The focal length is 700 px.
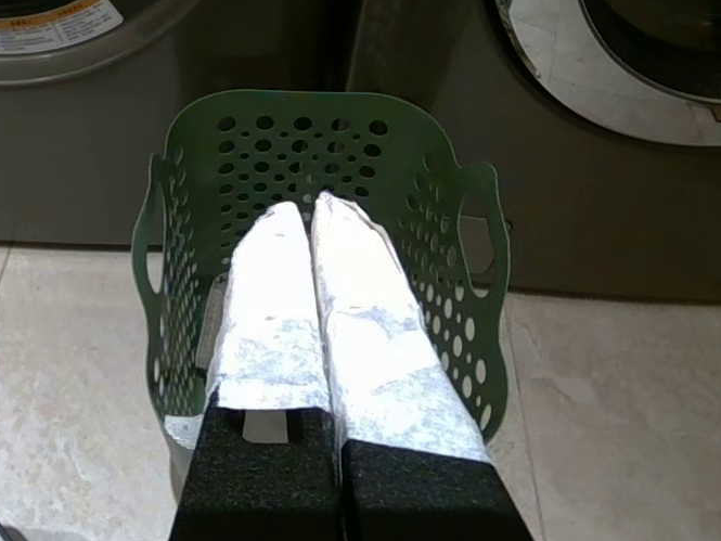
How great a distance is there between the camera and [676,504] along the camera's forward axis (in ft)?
2.922

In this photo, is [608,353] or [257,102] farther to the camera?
[608,353]

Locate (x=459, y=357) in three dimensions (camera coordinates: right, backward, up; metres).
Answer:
(0.085, -0.649, -0.077)

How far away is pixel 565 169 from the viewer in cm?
81.4

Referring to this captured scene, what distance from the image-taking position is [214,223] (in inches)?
32.11

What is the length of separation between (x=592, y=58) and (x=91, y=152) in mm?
540

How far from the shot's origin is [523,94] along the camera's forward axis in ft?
2.389

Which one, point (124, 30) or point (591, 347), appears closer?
point (124, 30)

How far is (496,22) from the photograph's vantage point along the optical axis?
25.77 inches

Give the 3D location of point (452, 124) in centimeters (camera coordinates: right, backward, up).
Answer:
(9.4, -76.4, 15.7)

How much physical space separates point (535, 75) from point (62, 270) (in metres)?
0.636

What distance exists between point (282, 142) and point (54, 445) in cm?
43.6

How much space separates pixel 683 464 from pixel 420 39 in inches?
24.20

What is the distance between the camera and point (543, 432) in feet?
2.991

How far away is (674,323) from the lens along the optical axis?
1.052 m

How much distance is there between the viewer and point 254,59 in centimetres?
71.8

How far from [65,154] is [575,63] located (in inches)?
21.81

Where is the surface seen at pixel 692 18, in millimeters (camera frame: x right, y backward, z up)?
(296, -675, 229)

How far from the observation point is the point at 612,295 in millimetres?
1043

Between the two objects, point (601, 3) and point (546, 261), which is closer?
point (601, 3)

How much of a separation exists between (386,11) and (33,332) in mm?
578
